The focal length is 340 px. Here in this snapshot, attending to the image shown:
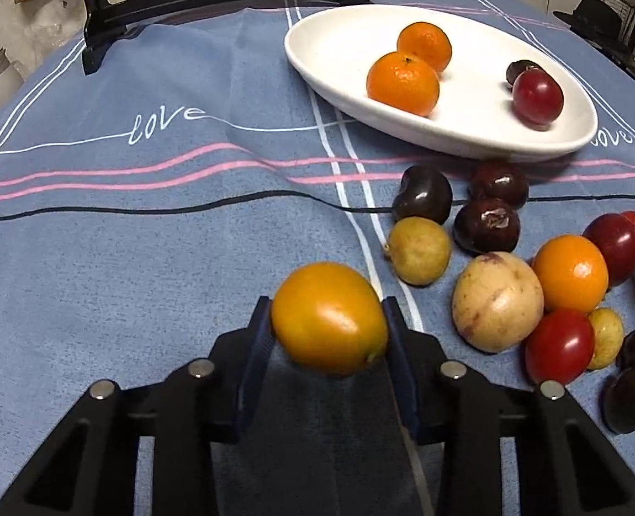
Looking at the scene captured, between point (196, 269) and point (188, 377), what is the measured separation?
75 millimetres

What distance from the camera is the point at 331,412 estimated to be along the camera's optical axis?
113 millimetres

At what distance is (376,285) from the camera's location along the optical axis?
0.136 metres

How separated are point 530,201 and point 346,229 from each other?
0.374 feet

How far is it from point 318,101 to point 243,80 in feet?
0.228

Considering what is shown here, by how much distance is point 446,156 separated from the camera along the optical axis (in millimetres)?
184

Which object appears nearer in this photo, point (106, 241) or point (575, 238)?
point (575, 238)

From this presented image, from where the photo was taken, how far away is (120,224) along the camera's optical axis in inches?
6.16

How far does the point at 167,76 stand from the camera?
24.1 cm

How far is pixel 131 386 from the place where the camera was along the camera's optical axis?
4.47 inches

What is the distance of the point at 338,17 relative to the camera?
0.845 ft

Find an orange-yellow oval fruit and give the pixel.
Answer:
[329,317]

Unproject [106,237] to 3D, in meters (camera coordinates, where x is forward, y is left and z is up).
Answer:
(0.152, 0.110, 0.008)

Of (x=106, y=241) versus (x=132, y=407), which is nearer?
(x=132, y=407)

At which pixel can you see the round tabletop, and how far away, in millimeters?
(116,221), 157 millimeters

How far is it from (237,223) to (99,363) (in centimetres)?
9.2

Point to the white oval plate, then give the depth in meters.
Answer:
(343, 49), 0.249 meters

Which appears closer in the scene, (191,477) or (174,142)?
(191,477)

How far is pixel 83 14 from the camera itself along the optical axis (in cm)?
69.7

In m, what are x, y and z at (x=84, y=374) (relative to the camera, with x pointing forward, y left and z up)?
(0.114, 0.099, -0.053)
